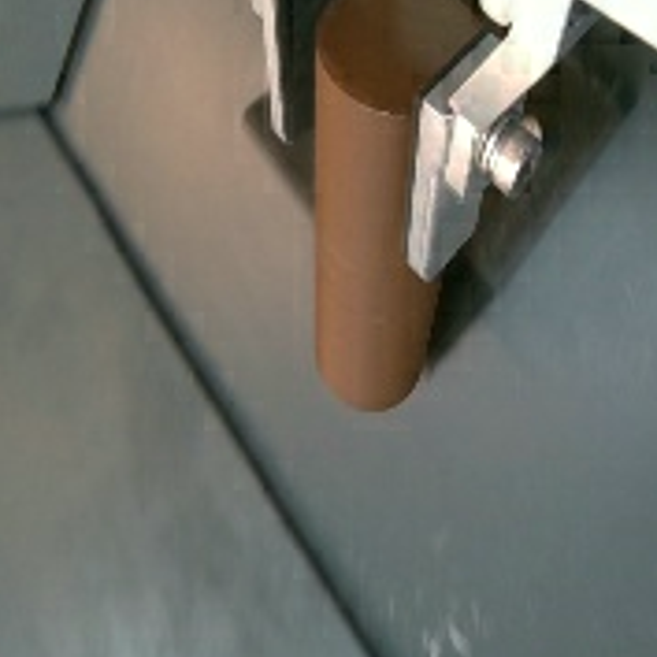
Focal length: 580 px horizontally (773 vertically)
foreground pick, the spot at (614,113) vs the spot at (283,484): The spot at (614,113).
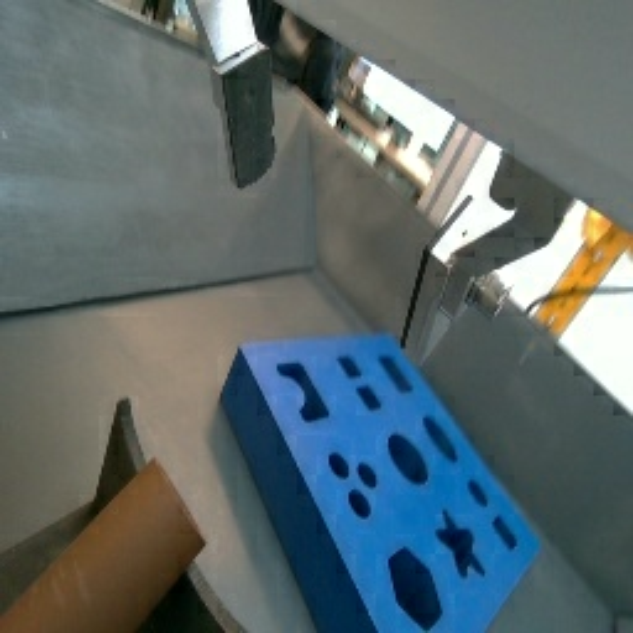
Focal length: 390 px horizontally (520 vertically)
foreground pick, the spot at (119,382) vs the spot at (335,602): The spot at (335,602).
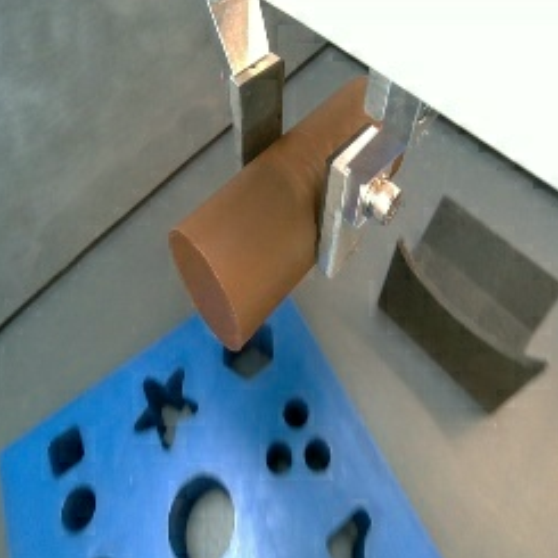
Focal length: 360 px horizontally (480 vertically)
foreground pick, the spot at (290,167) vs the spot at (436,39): The spot at (436,39).
